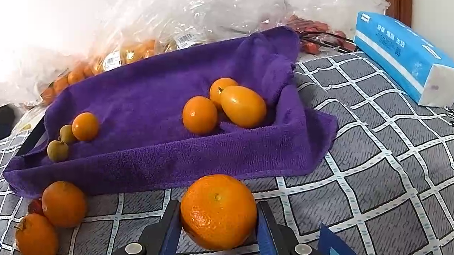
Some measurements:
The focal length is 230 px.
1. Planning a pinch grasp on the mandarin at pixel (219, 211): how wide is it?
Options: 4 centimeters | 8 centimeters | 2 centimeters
4 centimeters
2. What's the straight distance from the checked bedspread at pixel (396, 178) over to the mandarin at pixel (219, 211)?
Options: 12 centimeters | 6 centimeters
12 centimeters
